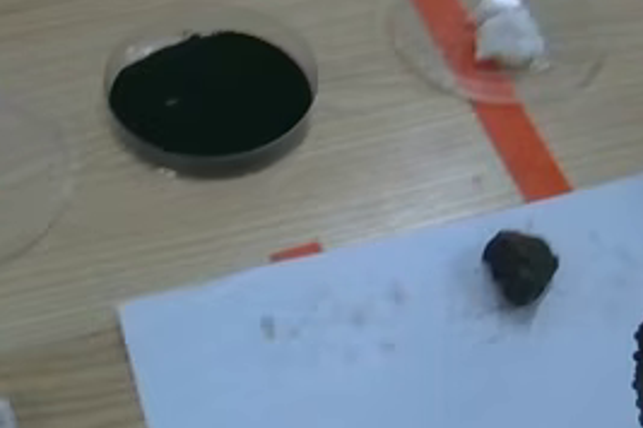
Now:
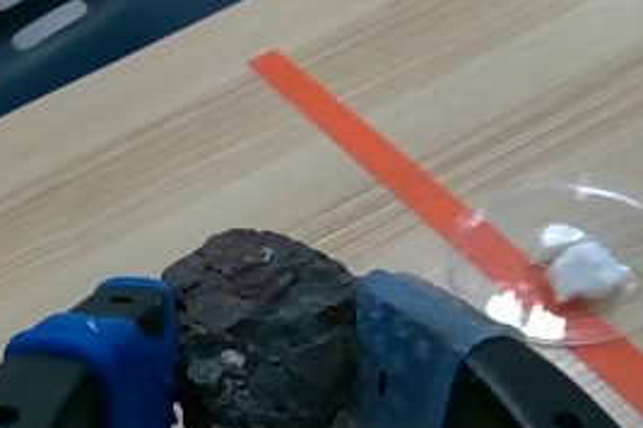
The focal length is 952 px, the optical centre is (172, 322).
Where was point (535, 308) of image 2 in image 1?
[454, 61]
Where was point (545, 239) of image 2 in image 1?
[486, 2]
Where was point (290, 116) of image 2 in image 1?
out of view
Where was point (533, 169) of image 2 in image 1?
out of view
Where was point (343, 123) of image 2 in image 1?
out of view
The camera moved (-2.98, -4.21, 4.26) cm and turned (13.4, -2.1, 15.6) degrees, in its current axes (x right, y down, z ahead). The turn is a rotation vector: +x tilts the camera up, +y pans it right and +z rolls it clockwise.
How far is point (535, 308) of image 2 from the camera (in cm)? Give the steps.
In image 1: (454, 61)
Lens distortion: small
Corrected for the turn = (454, 61) rotated by (-13.4, 2.1, -15.6) degrees = (430, 218)
Parallax in x = 430 - 535 = -105 px
Pixels from centre = 430 - 172 = 258 px
Depth = (focal length · move right - pixels from centre · move ahead) / parallax = (952 · (-2.98) - 258 · 4.26) / (-105) = (-2836.96 - 1099.08) / (-105) = -3936.04 / (-105) = 37.5 cm
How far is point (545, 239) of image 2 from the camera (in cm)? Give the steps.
In image 1: (486, 2)
Lens distortion: small
Corrected for the turn = (486, 2) rotated by (-13.4, 2.1, -15.6) degrees = (441, 159)
Parallax in x = 441 - 545 = -104 px
Pixels from centre = 441 - 172 = 269 px
Depth = (focal length · move right - pixels from centre · move ahead) / parallax = (952 · (-2.98) - 269 · 4.26) / (-104) = (-2836.96 - 1145.94) / (-104) = -3982.9 / (-104) = 38.3 cm
